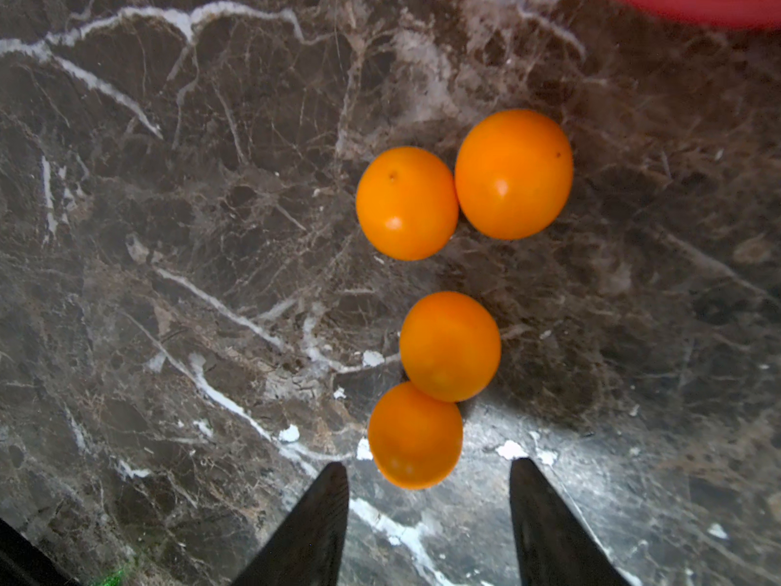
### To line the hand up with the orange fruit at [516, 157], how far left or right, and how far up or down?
2.2 centimetres to the right, then 7.9 centimetres up

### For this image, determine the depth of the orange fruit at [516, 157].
approx. 8.5 centimetres

